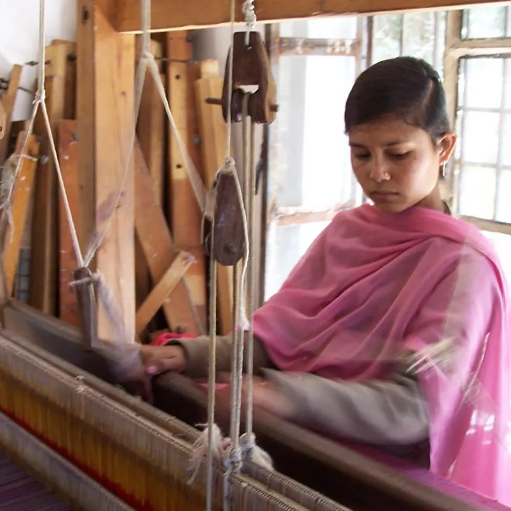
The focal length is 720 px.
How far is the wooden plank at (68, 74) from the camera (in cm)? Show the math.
Opposite edges: (63, 40), (73, 119)
Real span ≈ 30.7 cm
Apparent span = √((73 - 63)² + (119 - 40)²) = 80 px
Depth = focal length × real span / apparent span = 720 × 30.7 / 80 = 276.3 cm
